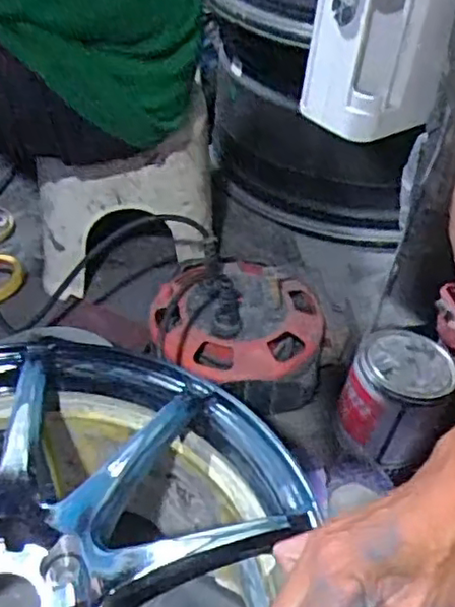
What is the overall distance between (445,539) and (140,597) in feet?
0.64

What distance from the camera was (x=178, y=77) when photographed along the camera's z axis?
683mm

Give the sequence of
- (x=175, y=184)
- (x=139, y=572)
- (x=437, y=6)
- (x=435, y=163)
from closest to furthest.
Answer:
(x=139, y=572)
(x=437, y=6)
(x=435, y=163)
(x=175, y=184)

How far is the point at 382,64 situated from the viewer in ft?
2.07

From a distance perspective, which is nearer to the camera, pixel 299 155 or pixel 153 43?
pixel 153 43

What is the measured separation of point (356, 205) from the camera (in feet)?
3.24

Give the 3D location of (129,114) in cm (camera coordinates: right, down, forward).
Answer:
(-9.7, -18.8, 67.0)

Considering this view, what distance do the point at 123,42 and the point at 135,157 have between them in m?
0.15

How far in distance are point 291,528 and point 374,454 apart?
11.12 inches

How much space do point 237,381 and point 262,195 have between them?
1.367 ft

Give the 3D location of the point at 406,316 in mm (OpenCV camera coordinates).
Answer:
(211, 15, 778)

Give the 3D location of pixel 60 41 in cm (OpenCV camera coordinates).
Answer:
(-15.0, -23.6, 61.1)

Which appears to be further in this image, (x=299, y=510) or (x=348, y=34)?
(x=348, y=34)

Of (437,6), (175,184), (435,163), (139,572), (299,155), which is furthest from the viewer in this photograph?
(299,155)

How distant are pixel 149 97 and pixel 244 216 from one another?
384mm

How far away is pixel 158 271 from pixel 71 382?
14.96 inches

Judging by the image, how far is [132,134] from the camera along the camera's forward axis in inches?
27.44

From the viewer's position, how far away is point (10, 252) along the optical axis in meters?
0.91

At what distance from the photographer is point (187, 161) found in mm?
796

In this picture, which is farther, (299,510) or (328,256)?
(328,256)

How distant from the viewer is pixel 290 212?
102.4 centimetres

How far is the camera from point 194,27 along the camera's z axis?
0.65 meters

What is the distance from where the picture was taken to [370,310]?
80.3 centimetres
